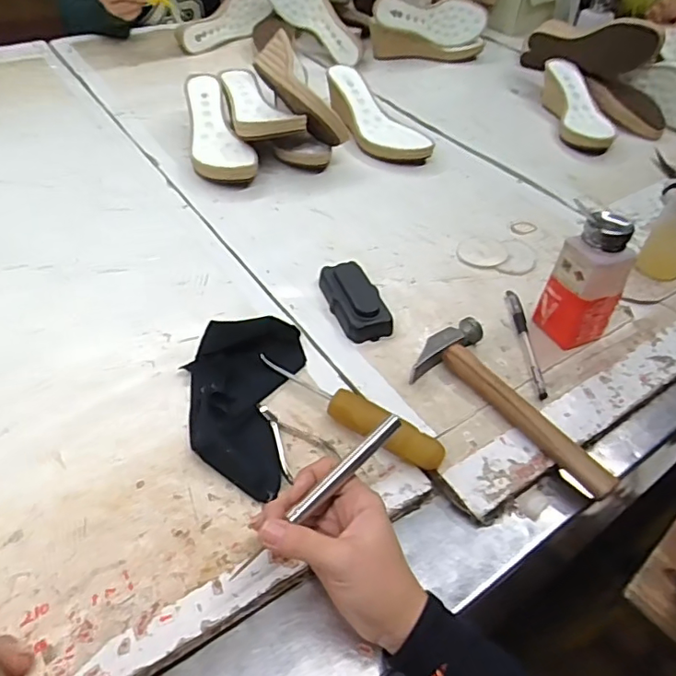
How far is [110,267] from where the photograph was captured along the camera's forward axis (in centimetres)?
61.8

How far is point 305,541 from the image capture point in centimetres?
34.3

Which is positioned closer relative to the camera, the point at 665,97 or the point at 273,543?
the point at 273,543

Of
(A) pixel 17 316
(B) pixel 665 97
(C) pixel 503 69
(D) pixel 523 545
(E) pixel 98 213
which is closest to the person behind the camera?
(D) pixel 523 545

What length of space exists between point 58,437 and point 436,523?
1.039ft

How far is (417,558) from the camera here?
41.7 centimetres

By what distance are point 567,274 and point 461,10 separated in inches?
31.95

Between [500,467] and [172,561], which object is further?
[500,467]

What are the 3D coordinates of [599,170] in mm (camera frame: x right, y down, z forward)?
(395, -253, 835)

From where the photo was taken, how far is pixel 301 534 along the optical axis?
0.346 m

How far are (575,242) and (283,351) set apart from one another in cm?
29.0

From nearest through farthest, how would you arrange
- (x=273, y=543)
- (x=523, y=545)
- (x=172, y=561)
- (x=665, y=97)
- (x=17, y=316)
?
(x=273, y=543) → (x=172, y=561) → (x=523, y=545) → (x=17, y=316) → (x=665, y=97)

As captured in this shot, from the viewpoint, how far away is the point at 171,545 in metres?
0.396

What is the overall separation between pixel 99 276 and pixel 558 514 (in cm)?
51.2

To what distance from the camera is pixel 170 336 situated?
0.545m

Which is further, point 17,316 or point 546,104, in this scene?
point 546,104

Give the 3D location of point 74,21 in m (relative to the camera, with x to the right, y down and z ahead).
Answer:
(-0.554, -0.665, 1.159)

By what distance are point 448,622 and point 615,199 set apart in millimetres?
655

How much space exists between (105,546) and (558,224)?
625 millimetres

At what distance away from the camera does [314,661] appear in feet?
1.195

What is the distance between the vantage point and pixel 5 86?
95.0 cm

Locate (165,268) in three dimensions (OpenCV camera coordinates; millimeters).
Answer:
(-195, -78, 622)

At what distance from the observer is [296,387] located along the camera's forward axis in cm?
50.7
